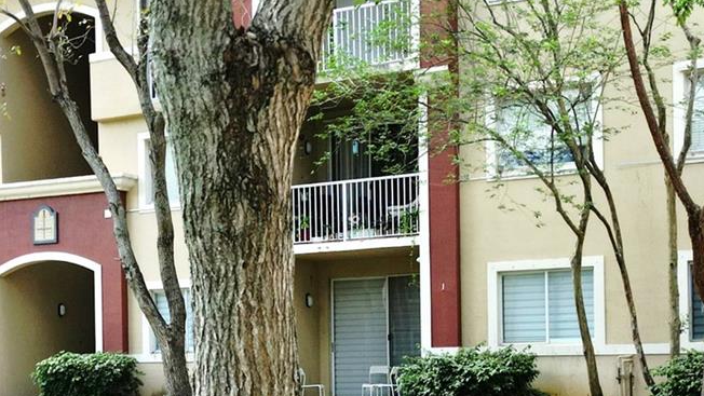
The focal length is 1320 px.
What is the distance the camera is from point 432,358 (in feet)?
66.4

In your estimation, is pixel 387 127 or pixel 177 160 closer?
pixel 177 160

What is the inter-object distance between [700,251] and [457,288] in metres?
5.63

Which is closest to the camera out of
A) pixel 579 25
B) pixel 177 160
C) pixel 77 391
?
pixel 177 160

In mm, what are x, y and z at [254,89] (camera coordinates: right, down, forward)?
(-395, -440, 5328)

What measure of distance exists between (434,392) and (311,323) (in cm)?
521

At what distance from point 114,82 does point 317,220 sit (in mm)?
4780

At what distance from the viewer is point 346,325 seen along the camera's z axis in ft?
80.6

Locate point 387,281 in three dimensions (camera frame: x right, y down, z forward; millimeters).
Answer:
(621, 1505, 24057)

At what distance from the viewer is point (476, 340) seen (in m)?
21.6

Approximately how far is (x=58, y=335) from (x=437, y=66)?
1121cm

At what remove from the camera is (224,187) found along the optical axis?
5.33 metres

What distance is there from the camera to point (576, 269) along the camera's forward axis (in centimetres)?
1985

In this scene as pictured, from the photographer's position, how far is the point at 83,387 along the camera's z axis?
76.4 ft

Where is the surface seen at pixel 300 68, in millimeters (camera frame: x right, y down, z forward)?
(-213, -532, 5449)

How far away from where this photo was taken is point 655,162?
20506mm

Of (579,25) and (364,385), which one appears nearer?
(579,25)

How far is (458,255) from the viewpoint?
2176cm

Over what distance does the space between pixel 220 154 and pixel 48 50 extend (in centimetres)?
1616

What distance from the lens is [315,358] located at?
24626 millimetres

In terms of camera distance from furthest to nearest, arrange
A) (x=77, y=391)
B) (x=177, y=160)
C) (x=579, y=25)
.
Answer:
(x=77, y=391)
(x=579, y=25)
(x=177, y=160)

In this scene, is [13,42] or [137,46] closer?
[137,46]

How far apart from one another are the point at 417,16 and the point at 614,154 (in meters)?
3.79
